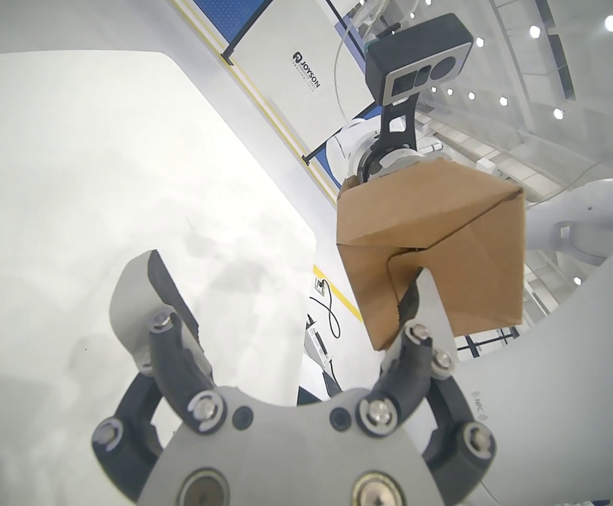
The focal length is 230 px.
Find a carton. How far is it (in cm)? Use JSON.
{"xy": [446, 240], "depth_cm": 10.3}
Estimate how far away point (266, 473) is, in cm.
4.7
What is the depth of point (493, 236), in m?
0.099
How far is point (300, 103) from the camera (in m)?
2.611
